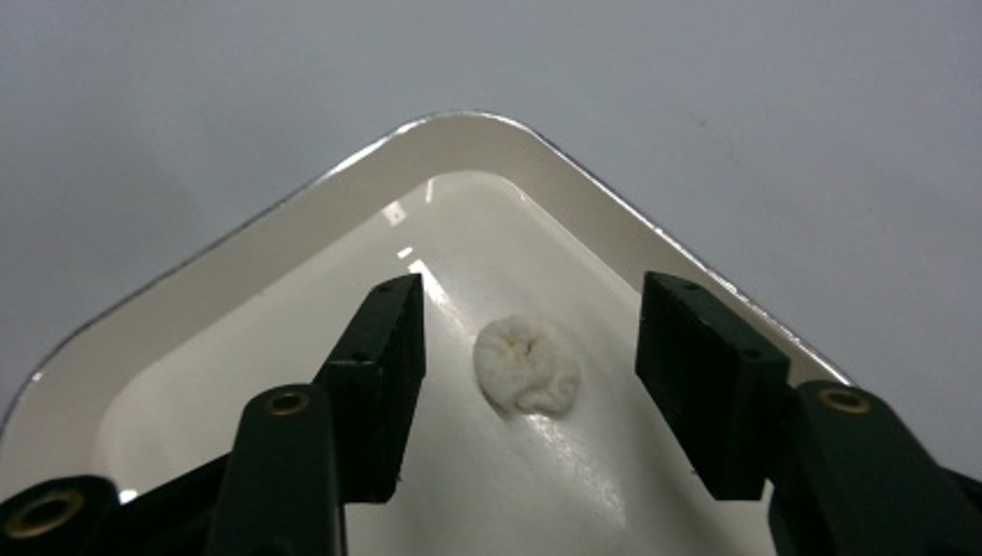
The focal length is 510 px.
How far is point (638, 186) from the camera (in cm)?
15.0
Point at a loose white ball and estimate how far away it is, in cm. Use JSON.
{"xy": [526, 362], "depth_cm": 11.4}
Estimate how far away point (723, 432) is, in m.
0.071
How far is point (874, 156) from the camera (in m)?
0.147
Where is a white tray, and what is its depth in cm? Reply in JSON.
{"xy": [288, 304], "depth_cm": 14.0}
